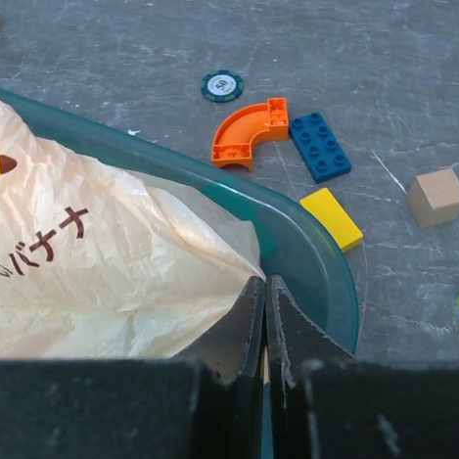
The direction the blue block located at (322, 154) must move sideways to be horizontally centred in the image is left.
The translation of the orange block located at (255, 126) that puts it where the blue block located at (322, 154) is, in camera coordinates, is 6 centimetres to the right, 3 centimetres down and 1 centimetre back.
